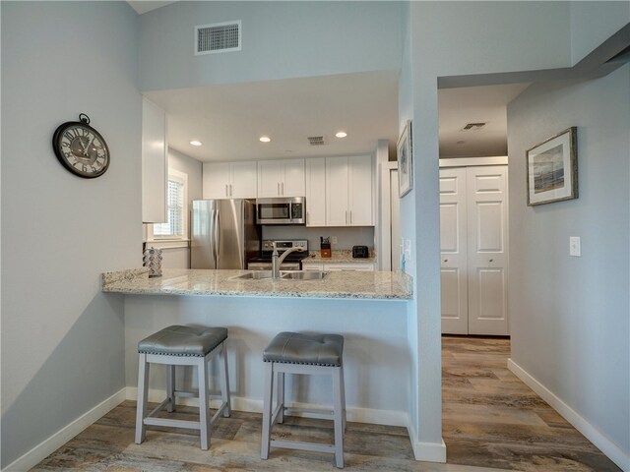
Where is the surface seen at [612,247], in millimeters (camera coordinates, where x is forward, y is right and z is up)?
(1539, 1570, -60)

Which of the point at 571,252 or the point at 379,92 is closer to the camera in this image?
the point at 571,252

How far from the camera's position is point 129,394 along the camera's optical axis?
2.11 m

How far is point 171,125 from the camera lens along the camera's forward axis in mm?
2818

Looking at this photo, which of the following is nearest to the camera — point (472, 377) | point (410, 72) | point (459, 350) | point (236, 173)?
point (410, 72)

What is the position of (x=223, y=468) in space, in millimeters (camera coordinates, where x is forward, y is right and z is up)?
(1488, -464, -1187)

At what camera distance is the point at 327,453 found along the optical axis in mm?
1607

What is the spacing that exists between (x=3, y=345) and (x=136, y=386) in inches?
37.0

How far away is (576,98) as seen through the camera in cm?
178

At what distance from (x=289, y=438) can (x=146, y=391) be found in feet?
2.83

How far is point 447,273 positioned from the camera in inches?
132

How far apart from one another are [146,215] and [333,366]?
1.87 metres

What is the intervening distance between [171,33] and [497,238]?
3.60 m

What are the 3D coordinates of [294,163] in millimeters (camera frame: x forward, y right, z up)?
(4020, -278, 997)

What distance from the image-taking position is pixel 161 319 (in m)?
2.06

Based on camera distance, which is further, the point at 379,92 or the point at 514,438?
the point at 379,92

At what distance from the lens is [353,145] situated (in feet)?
11.5

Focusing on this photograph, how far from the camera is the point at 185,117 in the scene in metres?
2.63

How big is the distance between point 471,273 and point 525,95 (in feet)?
6.03

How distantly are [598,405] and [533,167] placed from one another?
61.6 inches

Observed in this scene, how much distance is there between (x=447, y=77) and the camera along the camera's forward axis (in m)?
1.55

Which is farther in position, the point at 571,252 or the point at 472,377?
the point at 472,377

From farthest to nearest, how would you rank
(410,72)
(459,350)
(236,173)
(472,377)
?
(236,173)
(459,350)
(472,377)
(410,72)
